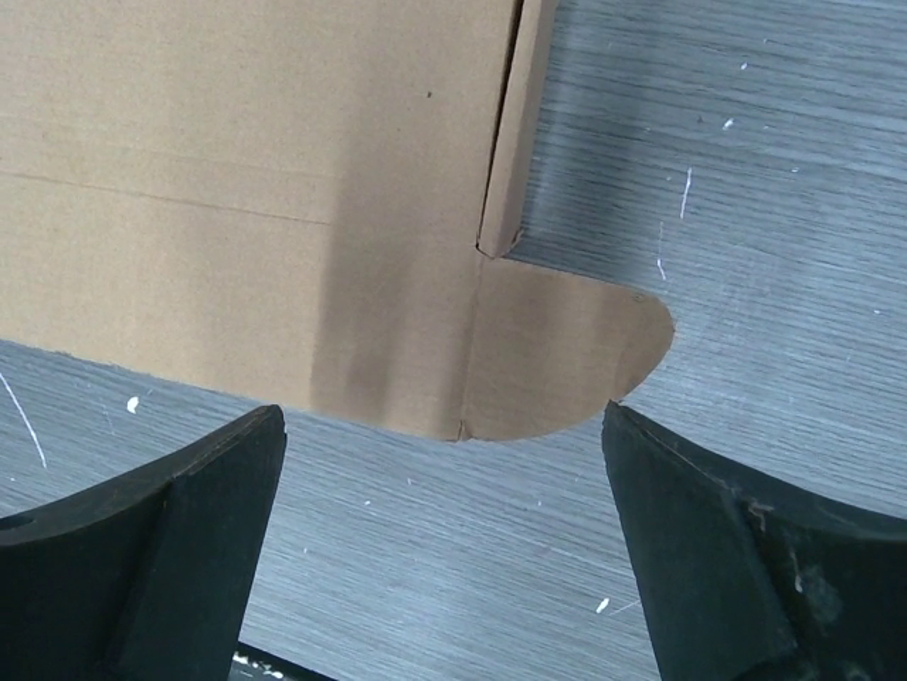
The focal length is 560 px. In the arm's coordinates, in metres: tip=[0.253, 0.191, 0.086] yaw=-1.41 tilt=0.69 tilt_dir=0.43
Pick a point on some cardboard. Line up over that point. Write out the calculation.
Cardboard: pixel (262, 197)
Going straight down, the gripper lands at: (482, 353)
Error right in the picture ≈ -0.053 m
Error up in the picture ≈ 0.056 m
Picture right, in the arm's axes = (cos(yaw), sin(yaw)) = (cos(-1.41), sin(-1.41)) = (0.160, -0.987)
Picture up, in the arm's axes = (-sin(yaw), cos(yaw)) = (0.987, 0.160)
Move = error right × picture right + error up × picture up = -0.053 × (0.160, -0.987) + 0.056 × (0.987, 0.160) = (0.047, 0.061) m
Target = tip + move = (0.253, 0.191) + (0.047, 0.061) = (0.300, 0.252) m
Length of the move = √(0.047² + 0.061²) = 0.077 m
Lined up to begin with (within 0.02 m)? 0.077 ≥ 0.02, so no
